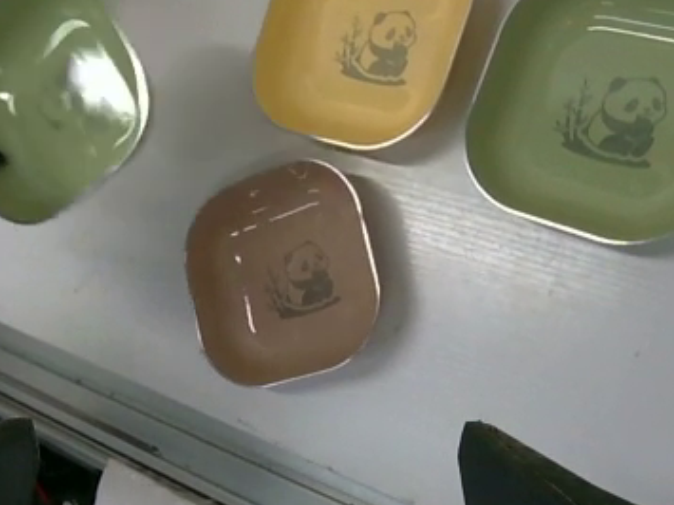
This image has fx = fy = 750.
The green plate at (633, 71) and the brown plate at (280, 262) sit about 9.8 inches from each other.
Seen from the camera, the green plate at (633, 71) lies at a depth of 16.4 inches.
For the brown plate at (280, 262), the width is 5.2 inches.
